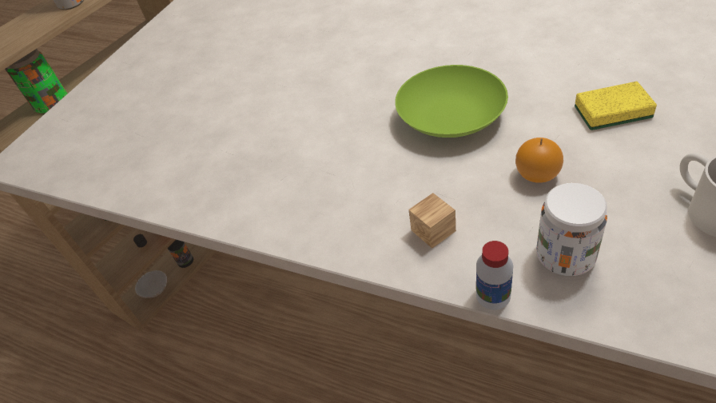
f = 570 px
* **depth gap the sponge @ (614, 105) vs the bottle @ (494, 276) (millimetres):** 229
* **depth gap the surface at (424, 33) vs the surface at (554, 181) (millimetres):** 320
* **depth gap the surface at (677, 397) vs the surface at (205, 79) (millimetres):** 302
